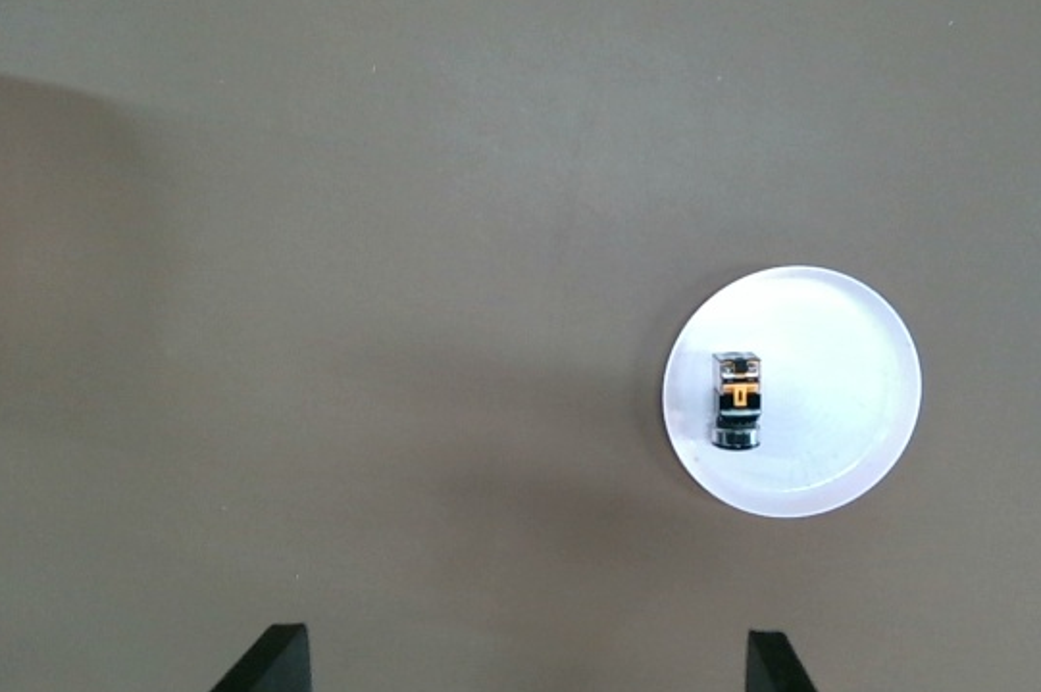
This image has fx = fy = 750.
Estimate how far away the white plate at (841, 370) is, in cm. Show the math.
Physical size ≈ 18.8 cm
Edges: (662, 392), (920, 392)
Apparent size = 920 - 662 = 258 px
Distance from the camera = focal length × physical size / apparent size = 750 × 18.8 / 258 = 54.7 cm
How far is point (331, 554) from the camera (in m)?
0.59
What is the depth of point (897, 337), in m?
0.54
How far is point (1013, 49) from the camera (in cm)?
50.7
